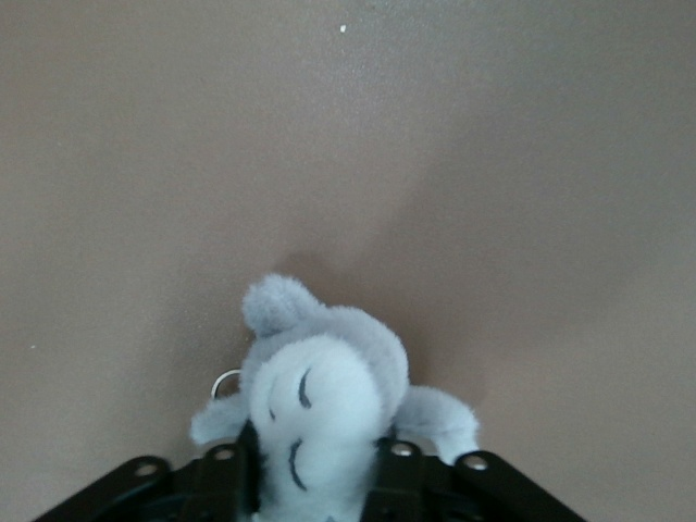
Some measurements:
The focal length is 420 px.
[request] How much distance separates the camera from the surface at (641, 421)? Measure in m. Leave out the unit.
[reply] 0.184
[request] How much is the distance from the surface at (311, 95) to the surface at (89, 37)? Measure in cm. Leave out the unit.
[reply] 8.7
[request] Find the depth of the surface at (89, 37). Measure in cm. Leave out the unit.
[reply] 15.8
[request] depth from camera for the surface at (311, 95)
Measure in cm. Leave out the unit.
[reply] 16.2
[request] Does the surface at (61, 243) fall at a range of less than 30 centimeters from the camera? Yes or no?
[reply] Yes.
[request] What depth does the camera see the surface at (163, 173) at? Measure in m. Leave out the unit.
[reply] 0.166
